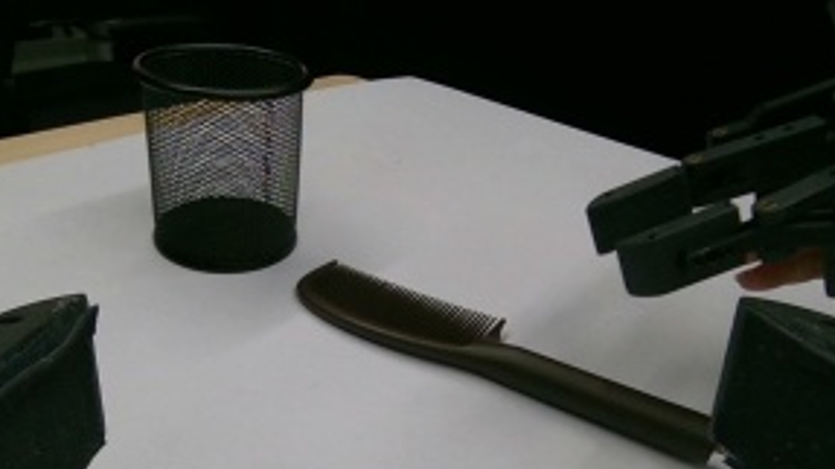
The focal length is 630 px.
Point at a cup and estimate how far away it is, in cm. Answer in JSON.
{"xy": [228, 115], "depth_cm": 29.4}
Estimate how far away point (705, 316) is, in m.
0.361
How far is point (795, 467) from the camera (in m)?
0.076
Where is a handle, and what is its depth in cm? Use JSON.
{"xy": [635, 412], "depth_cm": 26.3}
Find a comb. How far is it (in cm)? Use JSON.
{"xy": [382, 310], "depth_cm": 32.0}
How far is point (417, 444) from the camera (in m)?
0.257
